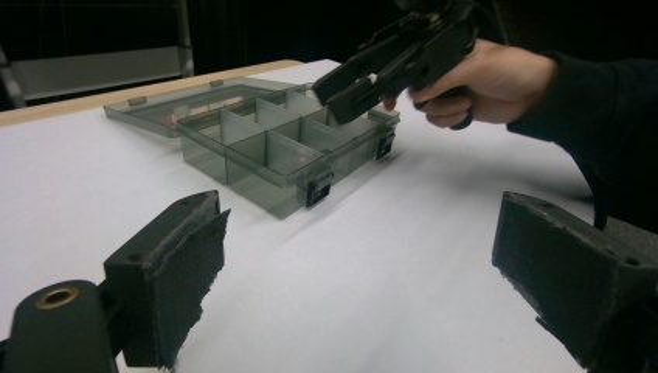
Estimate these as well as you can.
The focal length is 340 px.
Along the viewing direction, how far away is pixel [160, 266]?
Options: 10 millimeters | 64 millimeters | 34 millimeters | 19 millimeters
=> 64 millimeters
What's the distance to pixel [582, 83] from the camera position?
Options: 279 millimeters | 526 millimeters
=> 279 millimeters
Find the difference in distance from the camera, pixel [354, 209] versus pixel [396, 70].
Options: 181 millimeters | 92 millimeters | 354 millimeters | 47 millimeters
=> 47 millimeters
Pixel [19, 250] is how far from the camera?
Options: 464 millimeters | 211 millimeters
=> 211 millimeters
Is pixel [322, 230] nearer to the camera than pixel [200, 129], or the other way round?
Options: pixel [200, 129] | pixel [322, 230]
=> pixel [322, 230]
